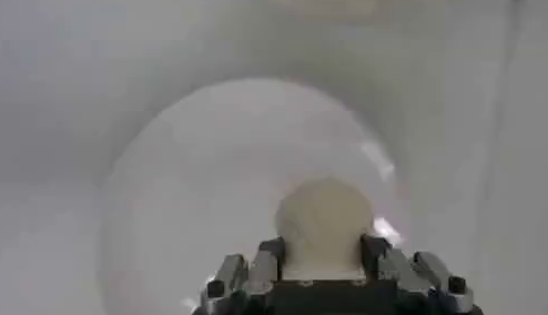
(1) Which of these is closer to the viewer: point x=420, y=13 or point x=2, y=301? Return JSON.
Solution: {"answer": "point x=2, y=301"}
(2) Compared with point x=151, y=104, is point x=498, y=235 closer to the camera? Return JSON.
Solution: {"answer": false}
(3) Estimate the true distance between point x=420, y=13 and point x=81, y=166. I need it in millimetres. Return JSON.
Solution: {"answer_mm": 397}
(4) Looking at this photo, is point x=81, y=166 or point x=513, y=136 farther from where the picture was taken? Return JSON.
Solution: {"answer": "point x=513, y=136"}
(5) Distance from point x=513, y=136 to point x=151, y=104, in millimetres? Return JSON.
Solution: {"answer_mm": 444}
(6) What's the depth of point x=525, y=216 in this frame, in millimetres? Return JSON.
Solution: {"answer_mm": 455}
(7) dist point x=2, y=301 to point x=525, y=216, in millimetres? Return JSON.
Solution: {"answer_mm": 578}
